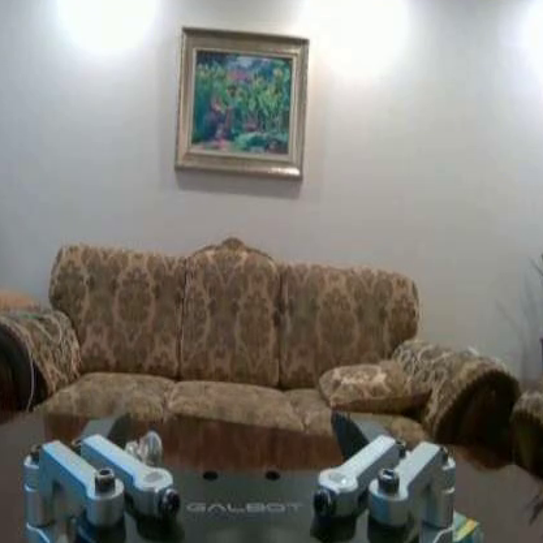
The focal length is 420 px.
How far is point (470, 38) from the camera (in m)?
2.624
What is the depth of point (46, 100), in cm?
264.1
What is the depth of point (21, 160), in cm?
264.0
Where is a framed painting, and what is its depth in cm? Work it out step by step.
Position in the image: (240, 102)
Edges: (179, 100), (305, 106)
Size in the image = sqrt((305 - 179)^2 + (106 - 100)^2) = 126 px
True size: about 78.4 cm
Distance from the camera = focal length * true size / size in the image = 420 * 78.4 / 126 = 261.3 cm
